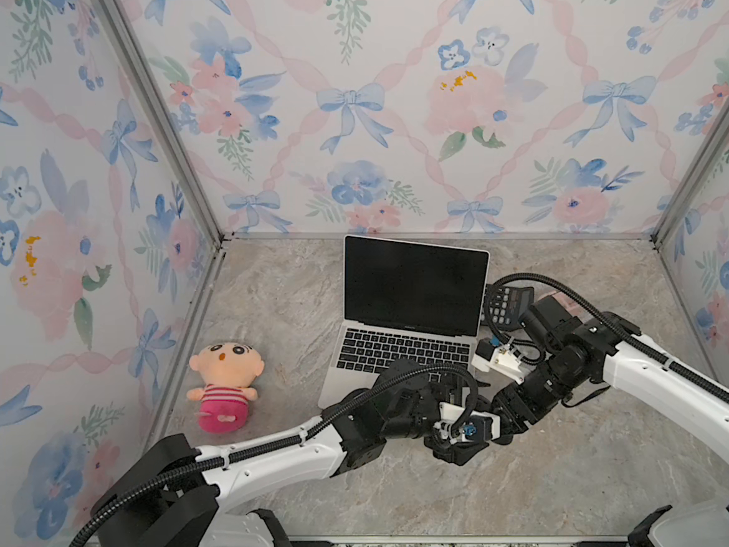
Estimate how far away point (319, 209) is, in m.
1.20
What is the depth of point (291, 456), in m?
0.53
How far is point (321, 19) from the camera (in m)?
0.85
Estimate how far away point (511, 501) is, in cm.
82.3
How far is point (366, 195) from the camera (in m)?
1.17
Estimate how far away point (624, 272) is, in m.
1.15
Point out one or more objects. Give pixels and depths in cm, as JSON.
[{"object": "black wireless mouse", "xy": [458, 453], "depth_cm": 69.6}, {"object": "silver laptop black screen", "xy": [430, 321], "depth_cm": 103.7}, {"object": "plush doll pink striped", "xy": [228, 372], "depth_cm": 89.8}, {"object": "black calculator", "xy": [508, 303], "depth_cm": 106.1}]
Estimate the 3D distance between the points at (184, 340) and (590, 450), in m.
0.90
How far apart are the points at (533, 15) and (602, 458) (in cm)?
83.1
